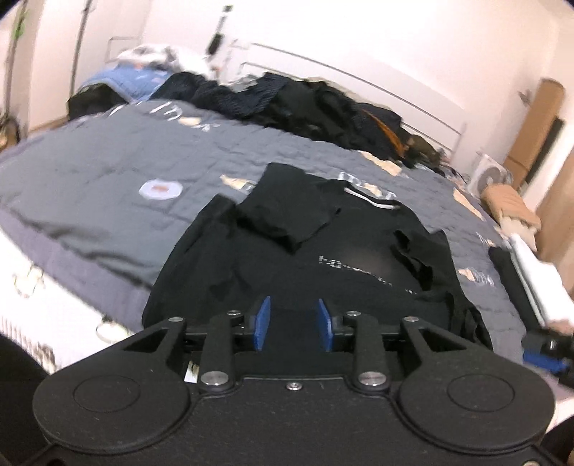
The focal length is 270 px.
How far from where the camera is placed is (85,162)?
1.185 ft

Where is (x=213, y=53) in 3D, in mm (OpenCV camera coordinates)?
(-632, -1433, 1676)

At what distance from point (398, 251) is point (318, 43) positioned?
175.5 cm

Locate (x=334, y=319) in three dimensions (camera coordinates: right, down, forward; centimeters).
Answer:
(1.6, 3.4, 10.5)

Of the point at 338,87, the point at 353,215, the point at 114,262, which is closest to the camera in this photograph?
the point at 114,262

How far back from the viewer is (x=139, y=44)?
1.608 metres

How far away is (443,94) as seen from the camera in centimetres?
158.1

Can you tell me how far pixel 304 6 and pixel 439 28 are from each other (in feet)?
3.355

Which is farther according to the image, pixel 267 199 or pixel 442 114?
pixel 442 114

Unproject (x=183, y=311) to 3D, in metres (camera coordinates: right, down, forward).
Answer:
(-0.101, 0.069, 0.225)

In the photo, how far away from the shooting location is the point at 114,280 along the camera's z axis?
0.253m

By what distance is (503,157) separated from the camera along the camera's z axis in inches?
68.46

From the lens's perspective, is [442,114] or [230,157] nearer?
[230,157]

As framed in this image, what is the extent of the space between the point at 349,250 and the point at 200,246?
24.1cm

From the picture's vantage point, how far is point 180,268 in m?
0.252

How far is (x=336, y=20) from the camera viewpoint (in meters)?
1.426

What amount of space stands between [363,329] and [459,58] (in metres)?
2.282

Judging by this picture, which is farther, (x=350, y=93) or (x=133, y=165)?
(x=350, y=93)

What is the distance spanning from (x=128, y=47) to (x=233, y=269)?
2501 mm

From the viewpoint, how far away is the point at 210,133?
2.077 ft

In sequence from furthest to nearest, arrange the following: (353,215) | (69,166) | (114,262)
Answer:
(353,215) → (69,166) → (114,262)

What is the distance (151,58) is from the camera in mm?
837

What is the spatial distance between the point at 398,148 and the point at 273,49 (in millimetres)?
1226
